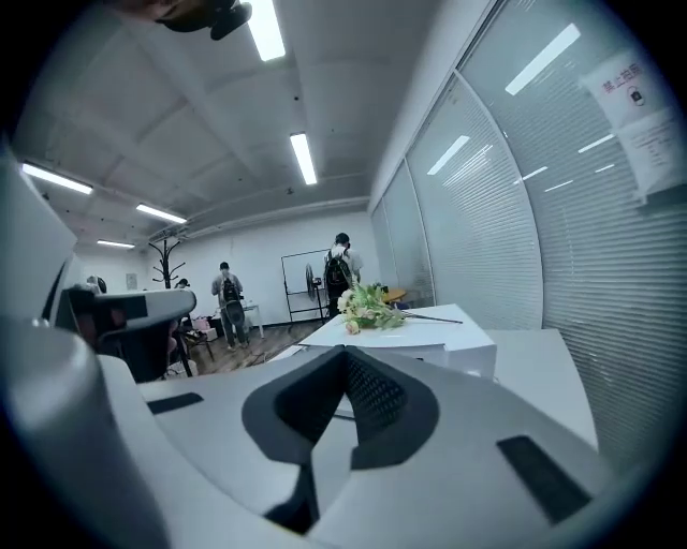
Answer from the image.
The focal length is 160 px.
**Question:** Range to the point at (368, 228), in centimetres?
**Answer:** ~376.1cm

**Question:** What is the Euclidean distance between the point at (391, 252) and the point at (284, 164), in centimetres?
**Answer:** ~279.0cm

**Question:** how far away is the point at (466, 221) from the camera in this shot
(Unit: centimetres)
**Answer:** ~93.9cm

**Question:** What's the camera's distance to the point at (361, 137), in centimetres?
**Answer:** ~237.9cm

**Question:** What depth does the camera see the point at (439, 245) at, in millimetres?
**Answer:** ~1321mm

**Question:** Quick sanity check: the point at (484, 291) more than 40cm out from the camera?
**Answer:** yes

